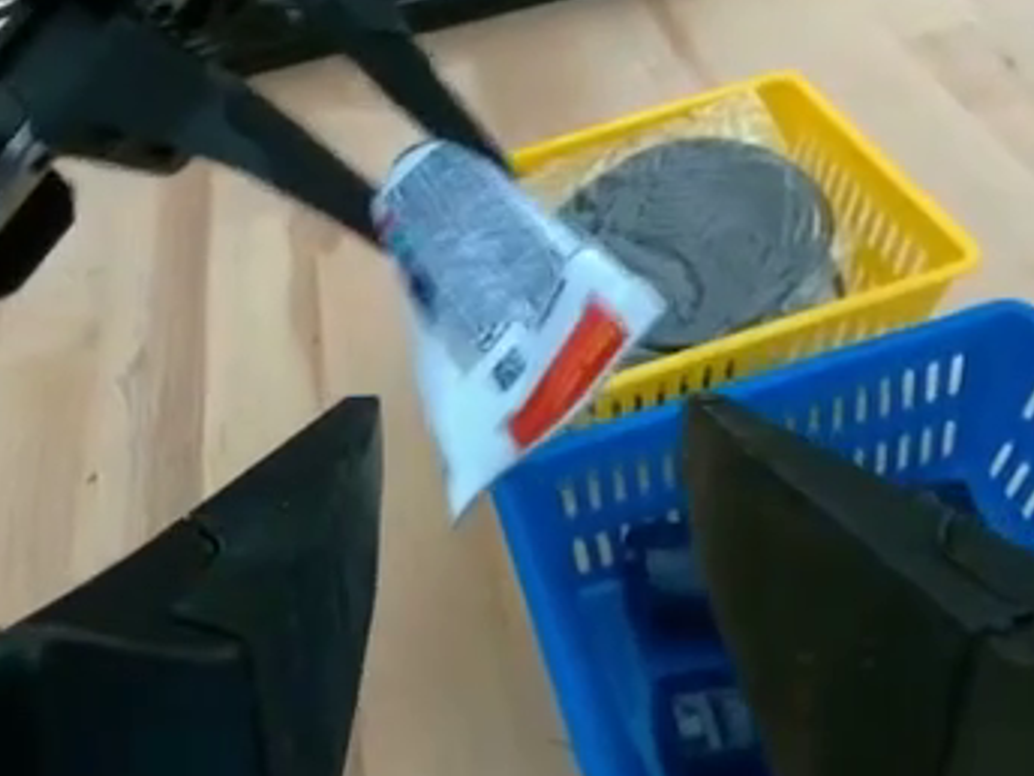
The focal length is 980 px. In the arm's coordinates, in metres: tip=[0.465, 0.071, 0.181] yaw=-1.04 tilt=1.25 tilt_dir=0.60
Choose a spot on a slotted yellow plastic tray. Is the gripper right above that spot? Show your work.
Slotted yellow plastic tray: at (906, 251)
Where the gripper would land: (529, 440)
Error right in the image ≈ 0.108 m
Error up in the image ≈ 0.160 m
Image right, in the arm's axes = (cos(yaw), sin(yaw)) = (cos(-1.04), sin(-1.04)) = (0.506, -0.862)
Image up, in the arm's axes = (-sin(yaw), cos(yaw)) = (0.862, 0.506)
Move = error right × image right + error up × image up = 0.108 × (0.506, -0.862) + 0.160 × (0.862, 0.506) = (0.193, -0.012) m
Goal = tip + move = (0.465, 0.071) + (0.193, -0.012) = (0.658, 0.059) m
Length of the move = √(0.193² + (-0.012)²) = 0.193 m
Lined up (within 0.02 m)? 0.193 ≥ 0.02, so no
